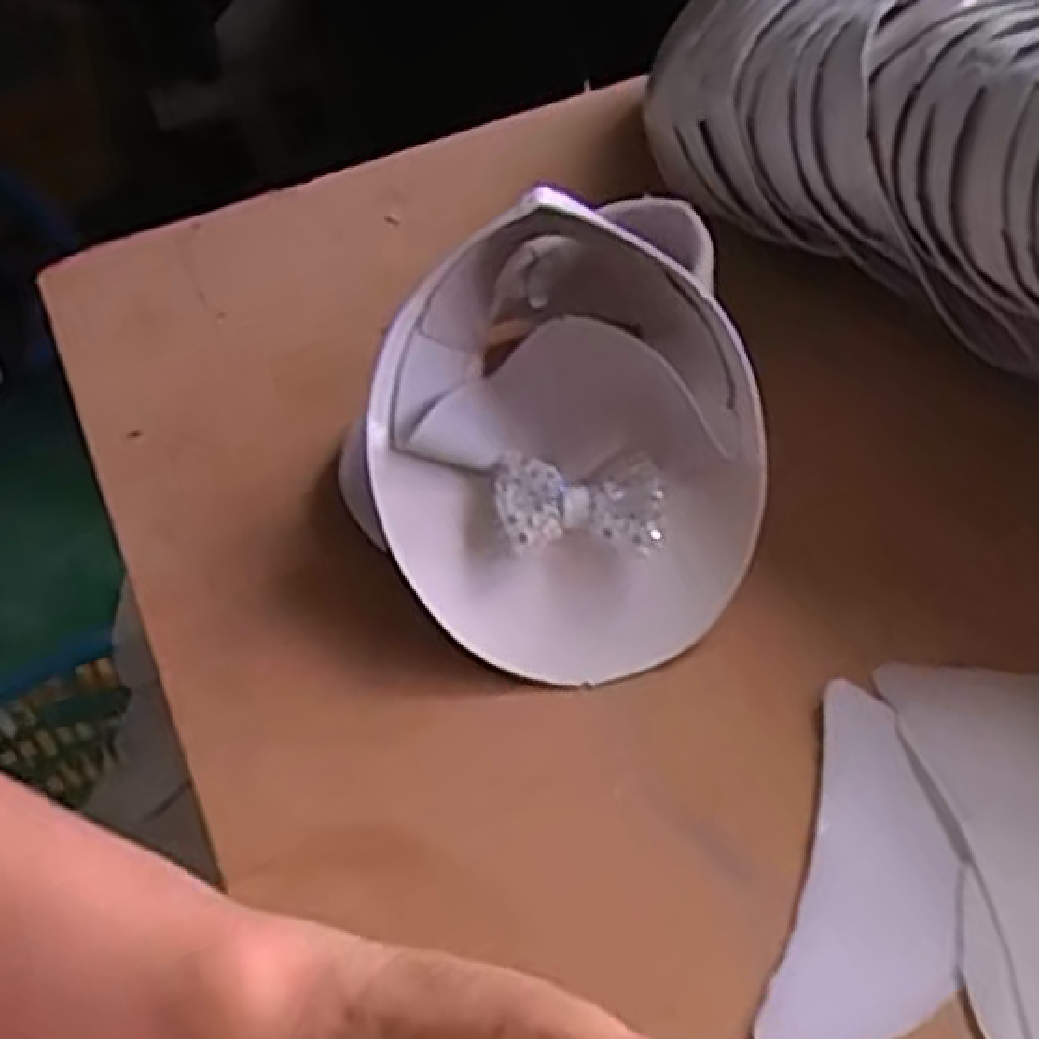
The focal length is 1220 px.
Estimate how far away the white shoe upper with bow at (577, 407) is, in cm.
42.3
